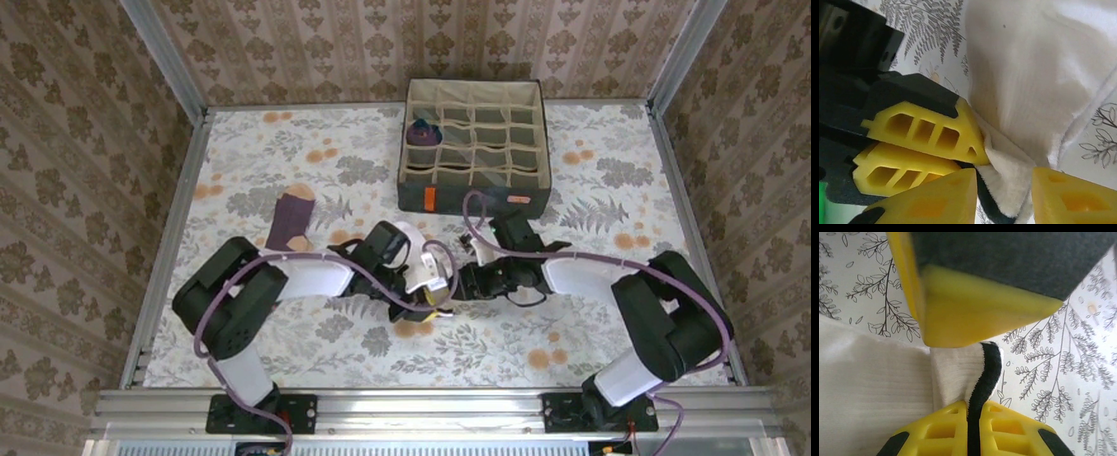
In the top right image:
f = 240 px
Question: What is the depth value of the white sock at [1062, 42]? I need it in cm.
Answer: approx. 11.2cm

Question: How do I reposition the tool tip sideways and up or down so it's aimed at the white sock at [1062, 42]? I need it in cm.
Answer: 2.7cm to the right; 4.2cm up

